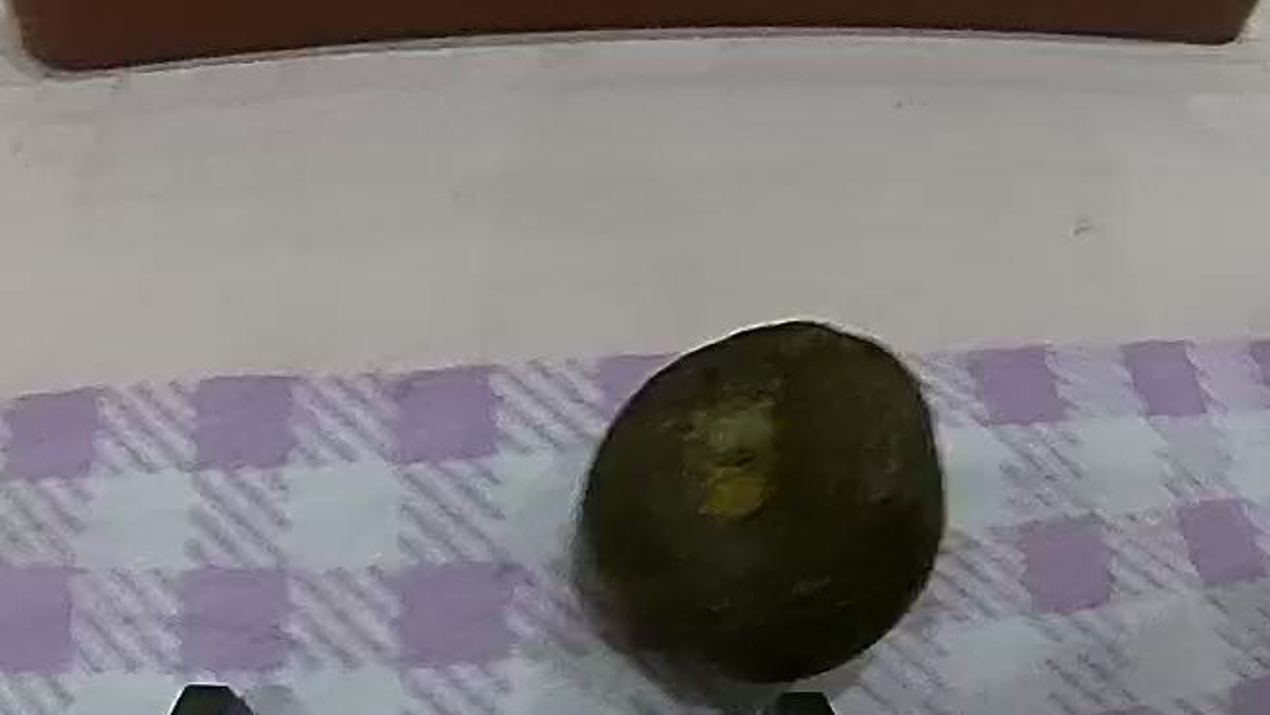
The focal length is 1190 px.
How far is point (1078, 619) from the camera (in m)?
0.133
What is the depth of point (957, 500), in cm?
14.2
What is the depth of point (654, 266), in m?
0.160
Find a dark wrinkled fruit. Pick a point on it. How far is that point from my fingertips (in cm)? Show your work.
Where the fingertips would meet: pixel (494, 714), depth ≈ 13.1 cm
Dark wrinkled fruit: pixel (763, 489), depth ≈ 11.5 cm
Forward = object depth − fingertip depth = 11.5 − 13.1 = -1.6 cm
Right of the fingertips ≈ 2.7 cm
Down from the fingertips ≈ -2.6 cm
Straight-line distance = √(forward² + right² + down²) = √((-1.6)² + 2.7² + (-2.6)²) = 4.1 cm
